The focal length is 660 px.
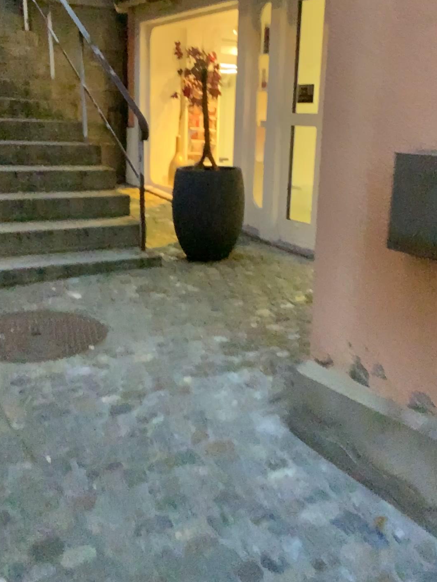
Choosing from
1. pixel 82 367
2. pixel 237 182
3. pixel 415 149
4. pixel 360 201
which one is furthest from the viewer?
pixel 237 182

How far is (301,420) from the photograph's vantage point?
2.50m

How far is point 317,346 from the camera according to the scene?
2.32 metres

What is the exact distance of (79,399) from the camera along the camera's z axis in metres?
2.73

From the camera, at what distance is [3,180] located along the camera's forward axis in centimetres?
493

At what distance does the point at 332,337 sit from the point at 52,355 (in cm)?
149

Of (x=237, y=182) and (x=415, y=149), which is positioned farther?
(x=237, y=182)

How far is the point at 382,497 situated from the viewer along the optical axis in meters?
2.11

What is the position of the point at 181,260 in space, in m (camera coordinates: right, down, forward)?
(-0.27, -0.23, 4.78)

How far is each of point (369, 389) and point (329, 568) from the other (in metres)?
0.58

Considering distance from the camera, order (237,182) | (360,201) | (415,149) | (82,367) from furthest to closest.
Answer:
(237,182) → (82,367) → (360,201) → (415,149)

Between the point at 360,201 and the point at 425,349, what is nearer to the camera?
the point at 425,349

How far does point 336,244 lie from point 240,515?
0.91m

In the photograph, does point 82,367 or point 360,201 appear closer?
point 360,201

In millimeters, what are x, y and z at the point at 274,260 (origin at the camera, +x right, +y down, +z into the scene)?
(419, -232, 4921)

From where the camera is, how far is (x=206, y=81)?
15.1ft

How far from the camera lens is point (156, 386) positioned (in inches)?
112

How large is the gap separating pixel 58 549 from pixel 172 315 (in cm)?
194

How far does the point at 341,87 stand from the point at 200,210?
2558 mm

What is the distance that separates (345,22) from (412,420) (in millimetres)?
1259

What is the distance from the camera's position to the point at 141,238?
4.88 meters

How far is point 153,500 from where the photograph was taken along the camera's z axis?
210 cm

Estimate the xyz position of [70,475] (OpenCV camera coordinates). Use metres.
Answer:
(-0.48, 0.60, 2.21)
